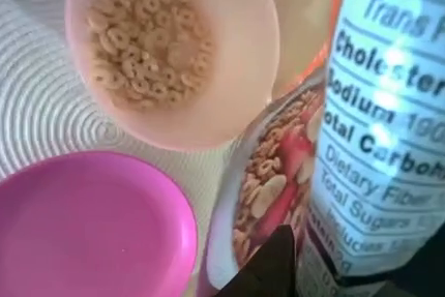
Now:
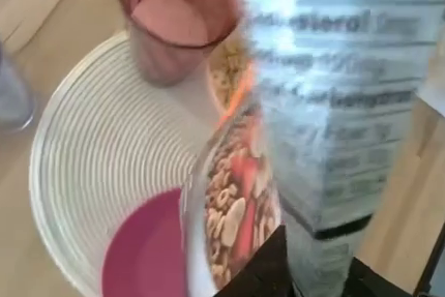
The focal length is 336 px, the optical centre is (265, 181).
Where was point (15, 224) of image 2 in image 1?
out of view
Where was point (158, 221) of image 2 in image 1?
[35, 200]
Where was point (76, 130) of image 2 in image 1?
out of view
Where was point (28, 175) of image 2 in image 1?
out of view
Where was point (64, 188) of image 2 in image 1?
out of view
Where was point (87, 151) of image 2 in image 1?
out of view
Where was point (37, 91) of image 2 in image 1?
out of view
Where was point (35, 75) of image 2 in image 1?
out of view
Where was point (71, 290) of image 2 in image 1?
out of view
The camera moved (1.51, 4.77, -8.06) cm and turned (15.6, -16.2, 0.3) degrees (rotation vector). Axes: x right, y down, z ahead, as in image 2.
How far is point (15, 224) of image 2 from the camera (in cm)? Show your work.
Same point in image 1: out of view, so can't triangulate
Estimated depth: about 32.8 cm
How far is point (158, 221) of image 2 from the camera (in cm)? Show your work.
Same point in image 1: (35, 200)
Lens distortion: small
With the camera's turn undone = (35, 200) rotated by (-15.6, 16.2, -0.3) degrees = (148, 288)
Parallax in y = 288 - 221 = 67 px
Pixels from centre = 288 - 181 = 107 px
Depth = (focal length * move down - pixels from centre * move ahead) / parallax = (336 * 4.77 - 107 * (-8.06)) / 67 = (1602.72 - (-862.42)) / 67 = 2465.14 / 67 = 36.8 cm
